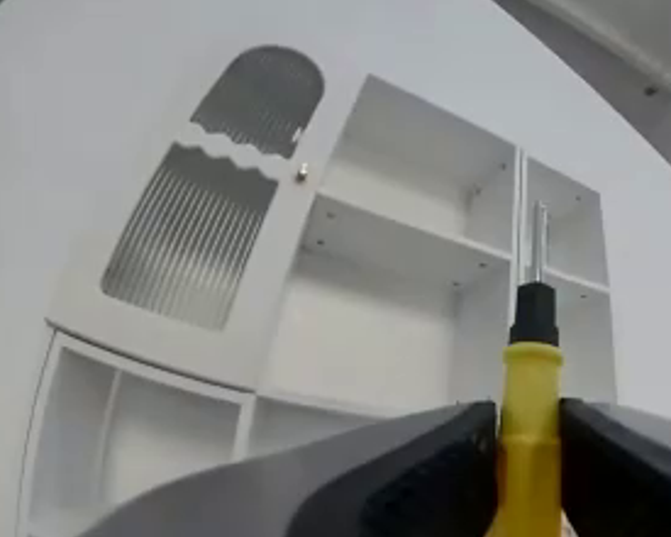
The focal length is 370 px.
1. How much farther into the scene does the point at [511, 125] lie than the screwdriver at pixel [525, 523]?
107.6 cm.
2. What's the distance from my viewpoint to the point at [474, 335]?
74.2 cm.
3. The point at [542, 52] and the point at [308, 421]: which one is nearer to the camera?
The point at [308, 421].
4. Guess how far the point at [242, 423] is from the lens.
50.8 cm.
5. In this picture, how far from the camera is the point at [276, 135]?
64.6 cm.
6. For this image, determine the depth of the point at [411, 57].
119.2 cm.
